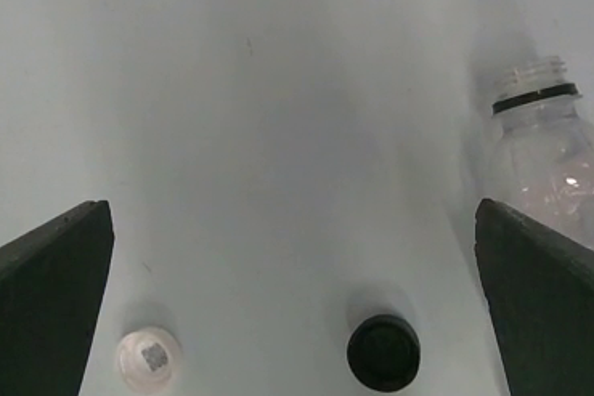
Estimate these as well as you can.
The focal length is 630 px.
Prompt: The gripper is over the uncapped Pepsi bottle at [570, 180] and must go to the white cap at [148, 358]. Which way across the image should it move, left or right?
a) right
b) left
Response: b)

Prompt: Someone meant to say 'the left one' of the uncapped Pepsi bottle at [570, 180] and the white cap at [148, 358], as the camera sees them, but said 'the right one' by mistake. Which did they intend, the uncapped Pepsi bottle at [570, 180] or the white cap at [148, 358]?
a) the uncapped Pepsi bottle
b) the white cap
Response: b)

